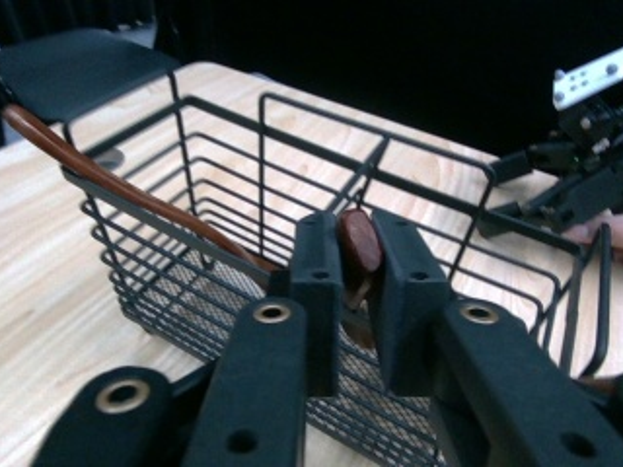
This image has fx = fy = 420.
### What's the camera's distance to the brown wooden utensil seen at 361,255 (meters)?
0.092 meters.

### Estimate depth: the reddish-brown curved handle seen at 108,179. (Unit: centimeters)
17.3 centimeters.

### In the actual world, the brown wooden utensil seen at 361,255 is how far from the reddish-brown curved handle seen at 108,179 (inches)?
5.0 inches.

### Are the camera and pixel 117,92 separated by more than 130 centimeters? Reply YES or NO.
NO.

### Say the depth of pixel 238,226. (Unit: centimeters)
32.5 centimeters.

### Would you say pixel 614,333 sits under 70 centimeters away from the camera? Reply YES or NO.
YES.

